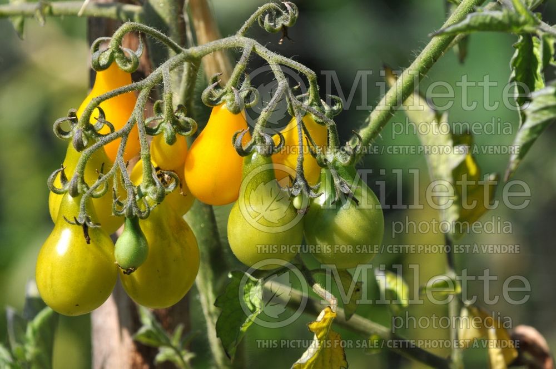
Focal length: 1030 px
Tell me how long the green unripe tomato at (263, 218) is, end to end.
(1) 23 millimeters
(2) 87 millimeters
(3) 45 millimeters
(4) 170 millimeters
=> (3) 45 millimeters
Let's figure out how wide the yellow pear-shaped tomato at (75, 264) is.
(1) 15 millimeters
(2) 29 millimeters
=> (2) 29 millimeters
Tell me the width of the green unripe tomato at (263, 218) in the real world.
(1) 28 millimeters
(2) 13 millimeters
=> (1) 28 millimeters
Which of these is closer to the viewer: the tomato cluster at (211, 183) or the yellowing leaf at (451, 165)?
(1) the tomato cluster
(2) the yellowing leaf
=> (1) the tomato cluster
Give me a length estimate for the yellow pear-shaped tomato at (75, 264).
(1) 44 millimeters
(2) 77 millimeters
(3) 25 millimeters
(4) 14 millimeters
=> (1) 44 millimeters
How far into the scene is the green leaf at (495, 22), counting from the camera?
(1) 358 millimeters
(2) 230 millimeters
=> (1) 358 millimeters
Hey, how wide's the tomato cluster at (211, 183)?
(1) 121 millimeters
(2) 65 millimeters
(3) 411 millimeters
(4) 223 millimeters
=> (1) 121 millimeters
